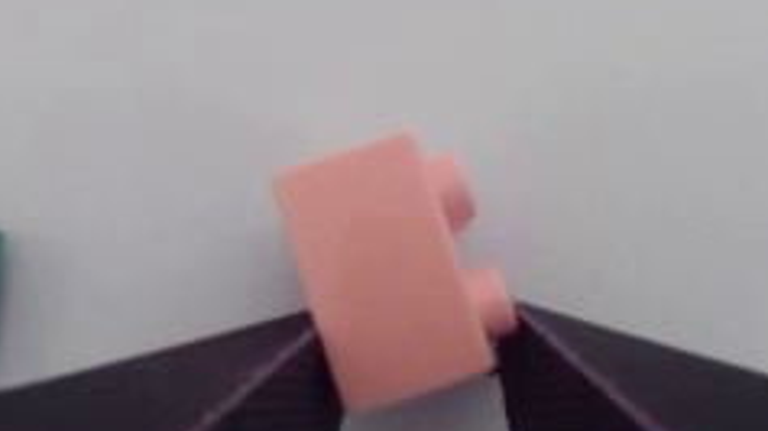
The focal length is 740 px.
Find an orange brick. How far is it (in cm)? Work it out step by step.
Location: (384, 257)
Edges: (352, 148), (441, 391)
Size in pixels = √((441 - 352)² + (391 - 148)²) = 259 px
Actual size ≈ 3.2 cm
Distance from the camera = focal length · actual size / size in pixels = 740 · 3.2 / 259 = 9.1 cm
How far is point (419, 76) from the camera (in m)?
0.126
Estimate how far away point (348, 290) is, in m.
0.088
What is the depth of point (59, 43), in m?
0.129
